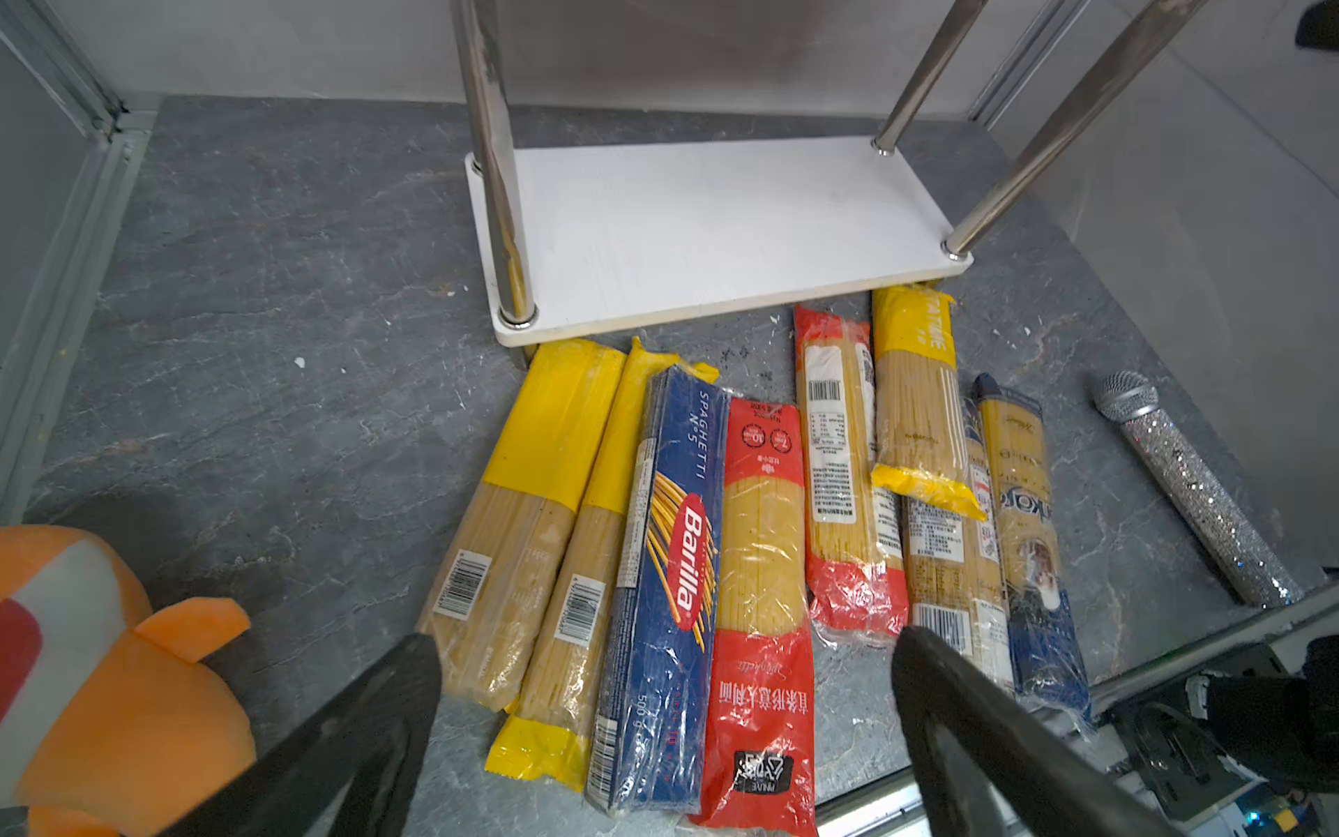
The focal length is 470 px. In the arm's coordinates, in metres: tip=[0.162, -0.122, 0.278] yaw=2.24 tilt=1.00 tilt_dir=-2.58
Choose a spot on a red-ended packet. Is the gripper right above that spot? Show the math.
Red-ended packet: at (853, 545)
Spot straight below the gripper: (596, 684)
Gap right in the picture ≈ 0.197 m
Gap up in the picture ≈ 0.091 m
Picture right, in the arm's axes = (cos(yaw), sin(yaw)) = (cos(2.24), sin(2.24)) = (-0.620, 0.784)
Picture up, in the arm's axes = (-sin(yaw), cos(yaw)) = (-0.784, -0.620)
Move = gap right * picture right + gap up * picture up = 0.197 * (-0.620, 0.784) + 0.091 * (-0.784, -0.620) = (-0.193, 0.098) m
Target = tip + move = (0.162, -0.122) + (-0.193, 0.098) = (-0.031, -0.024) m
Distance to move = sqrt((-0.193)^2 + 0.098^2) = 0.216 m
Lined up (within 0.02 m)? 0.216 >= 0.02, so no
